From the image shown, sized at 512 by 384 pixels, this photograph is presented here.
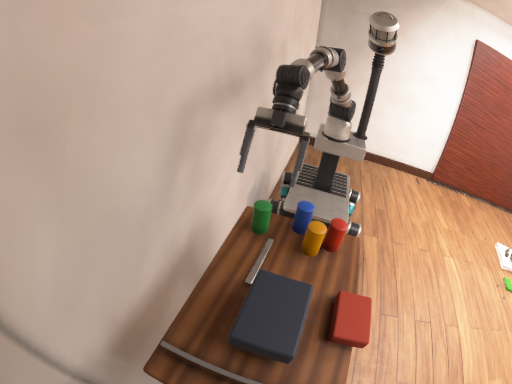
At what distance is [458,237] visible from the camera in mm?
1918

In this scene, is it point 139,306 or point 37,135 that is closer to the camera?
point 37,135

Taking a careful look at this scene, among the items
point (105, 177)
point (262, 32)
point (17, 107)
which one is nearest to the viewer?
point (17, 107)

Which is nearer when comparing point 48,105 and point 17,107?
point 17,107

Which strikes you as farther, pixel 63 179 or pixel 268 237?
pixel 268 237

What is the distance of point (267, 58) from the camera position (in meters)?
1.080

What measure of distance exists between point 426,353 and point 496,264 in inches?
63.30

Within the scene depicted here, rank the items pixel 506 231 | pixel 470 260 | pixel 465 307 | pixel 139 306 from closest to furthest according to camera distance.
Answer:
pixel 139 306, pixel 465 307, pixel 470 260, pixel 506 231

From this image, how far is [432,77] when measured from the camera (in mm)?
2241

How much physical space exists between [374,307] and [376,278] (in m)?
0.253

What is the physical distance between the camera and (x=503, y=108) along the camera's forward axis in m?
1.891

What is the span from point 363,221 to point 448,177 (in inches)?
77.83

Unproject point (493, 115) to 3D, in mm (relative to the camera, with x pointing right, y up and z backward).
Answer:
(3163, 1019, -2014)

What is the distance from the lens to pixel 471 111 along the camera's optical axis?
2153 mm

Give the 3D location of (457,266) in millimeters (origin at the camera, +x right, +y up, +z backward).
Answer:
(1822, -674, -1595)

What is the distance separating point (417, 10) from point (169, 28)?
3146 millimetres

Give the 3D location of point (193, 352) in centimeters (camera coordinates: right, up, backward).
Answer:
(-12.7, -32.7, -40.9)

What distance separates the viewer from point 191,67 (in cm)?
55.0

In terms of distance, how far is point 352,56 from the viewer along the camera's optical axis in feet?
8.244

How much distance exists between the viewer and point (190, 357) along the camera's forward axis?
1.208 ft

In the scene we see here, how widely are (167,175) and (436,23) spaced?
3.369 meters

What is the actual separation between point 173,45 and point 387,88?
2959 mm

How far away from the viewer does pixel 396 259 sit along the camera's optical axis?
5.478 feet
